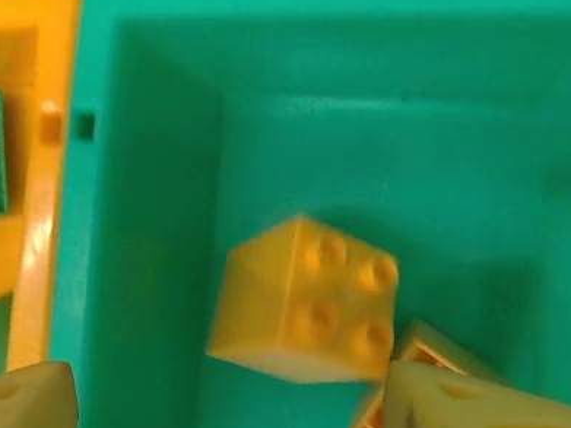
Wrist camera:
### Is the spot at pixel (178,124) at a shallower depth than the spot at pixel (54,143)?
Nope

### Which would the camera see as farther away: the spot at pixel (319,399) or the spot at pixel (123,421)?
The spot at pixel (319,399)

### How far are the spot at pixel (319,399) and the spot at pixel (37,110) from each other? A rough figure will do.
12 centimetres

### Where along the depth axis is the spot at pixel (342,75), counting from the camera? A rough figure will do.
16 centimetres

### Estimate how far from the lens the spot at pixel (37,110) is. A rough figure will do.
13 centimetres

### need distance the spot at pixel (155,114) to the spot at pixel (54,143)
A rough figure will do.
3 centimetres

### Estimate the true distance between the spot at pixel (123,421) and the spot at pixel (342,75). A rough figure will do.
11 centimetres

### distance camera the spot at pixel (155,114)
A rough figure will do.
14 centimetres

